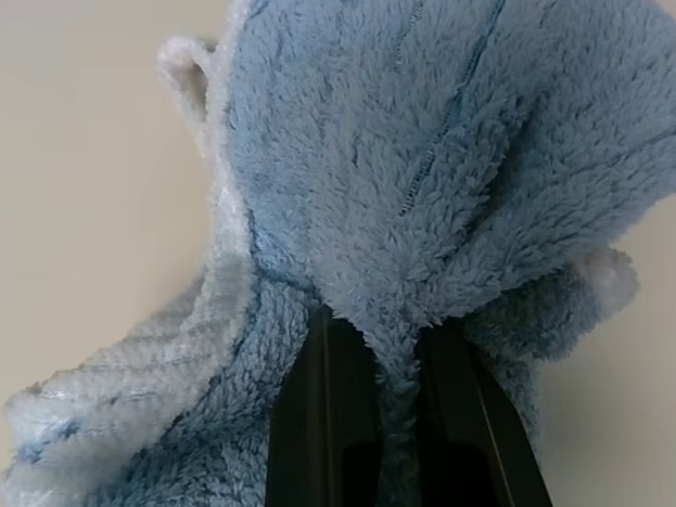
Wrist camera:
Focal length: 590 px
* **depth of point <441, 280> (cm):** 11.0
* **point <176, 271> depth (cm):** 18.6
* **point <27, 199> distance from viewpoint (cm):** 19.1
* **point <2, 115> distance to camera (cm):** 19.3
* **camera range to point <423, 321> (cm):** 11.0
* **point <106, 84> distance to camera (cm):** 19.4
